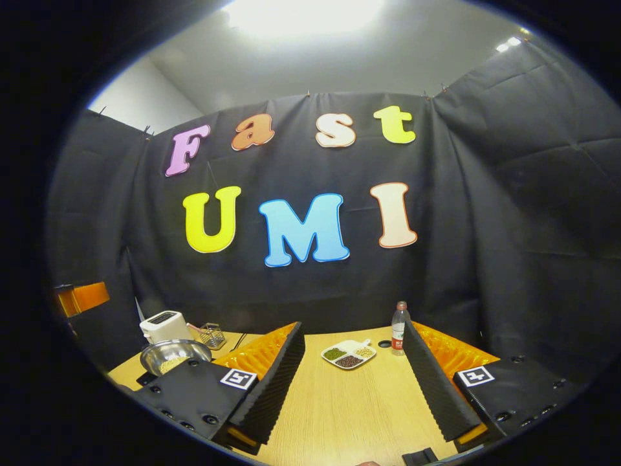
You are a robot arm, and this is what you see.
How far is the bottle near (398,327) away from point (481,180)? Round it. They're about 0.72 metres apart.
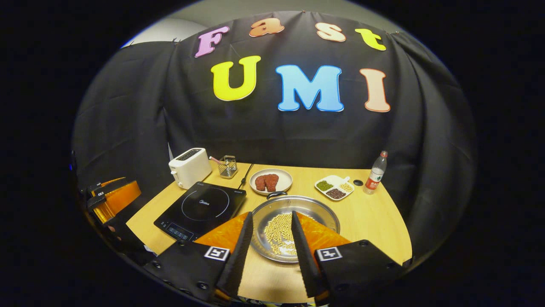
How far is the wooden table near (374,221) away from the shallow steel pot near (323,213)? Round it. They're about 0.23 metres apart.
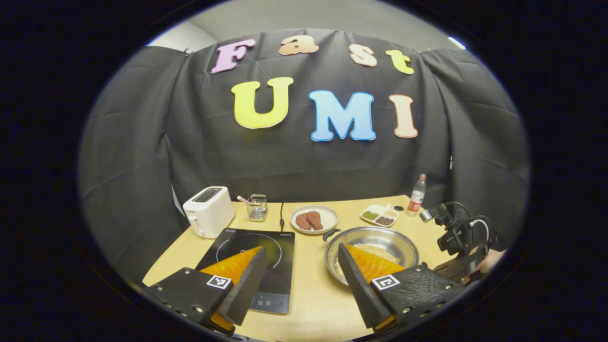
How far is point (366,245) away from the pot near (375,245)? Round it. They're about 0.04 metres apart.
